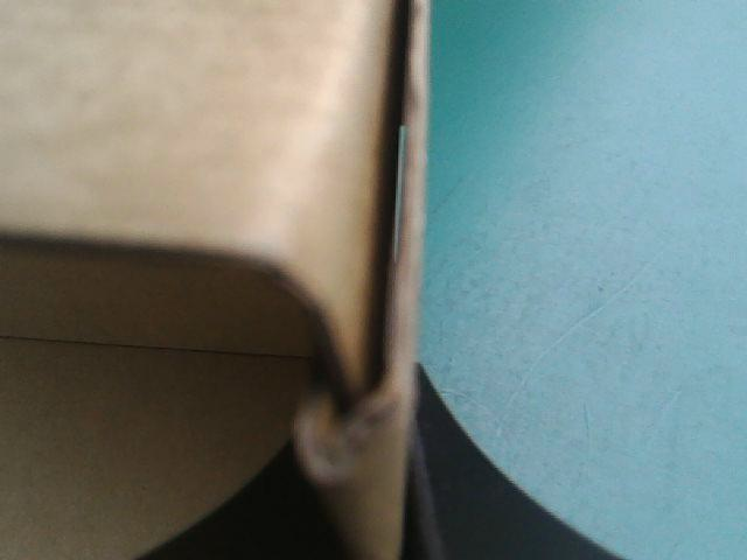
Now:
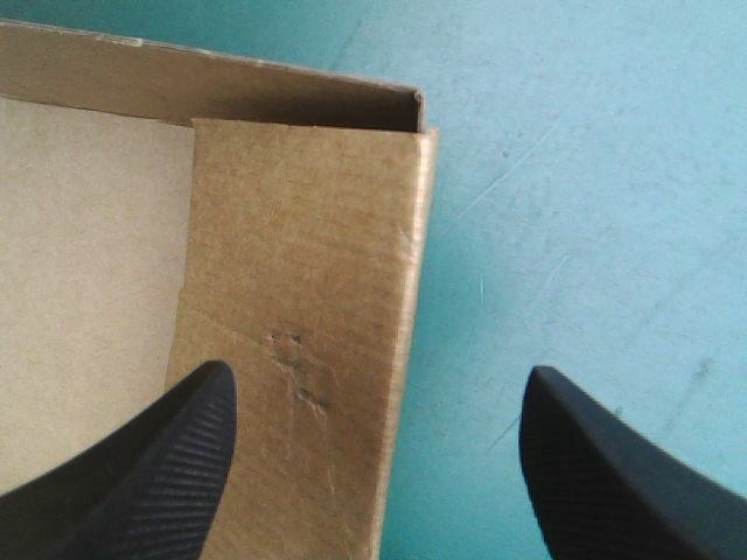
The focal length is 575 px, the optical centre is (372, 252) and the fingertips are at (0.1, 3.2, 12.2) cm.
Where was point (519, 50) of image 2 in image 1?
[604, 209]
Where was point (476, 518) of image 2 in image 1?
out of view
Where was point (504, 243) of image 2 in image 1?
[608, 372]
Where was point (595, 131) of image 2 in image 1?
[685, 276]
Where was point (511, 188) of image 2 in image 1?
[610, 319]
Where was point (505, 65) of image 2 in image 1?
[592, 219]
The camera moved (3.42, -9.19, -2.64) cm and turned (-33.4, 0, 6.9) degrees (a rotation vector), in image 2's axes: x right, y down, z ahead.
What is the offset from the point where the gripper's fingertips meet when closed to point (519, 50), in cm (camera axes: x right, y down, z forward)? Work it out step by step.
In image 1: (604, 209)
Lens distortion: small
Without the rotation = (604, 209) rotated by (33.4, 0, -6.9) degrees = (636, -232)
Disparity in y = -232 - 50 = -282 px
Pixels from centre = -232 - 252 = -484 px
Depth = (focal length * move down - pixels from centre * move ahead) / disparity = (575 * (-9.19) - (-484) * (-2.64)) / (-282) = (-5284.25 - 1277.76) / (-282) = -6562.01 / (-282) = 23.3 cm
Right of the camera = (x - centre x) * depth / focal length = (519 - 372) * 23.3 / 575 = 6.0 cm
Down from the camera = (y - centre y) * depth / focal length = (50 - 252) * 23.3 / 575 = -8.2 cm
Offset = (right, down, depth) - fingertips = (6.0, -8.2, 23.3) - (0.1, 3.2, 12.2) = (5.9, -11.4, 11.1) cm
Between the fingers? no
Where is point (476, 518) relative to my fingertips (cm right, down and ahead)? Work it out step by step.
In image 1: out of view, so can't triangulate
Depth by eye ~ 24.6 cm
Right of the camera = (x - centre x) * depth / focal length = (476 - 372) * 24.6 / 575 = 4.4 cm
Down from the camera = (y - centre y) * depth / focal length = (518 - 252) * 24.6 / 575 = 11.4 cm
Offset = (right, down, depth) - fingertips = (4.4, 11.4, 24.6) - (0.1, 3.2, 12.2) = (4.3, 8.2, 12.4) cm
Between the fingers? no
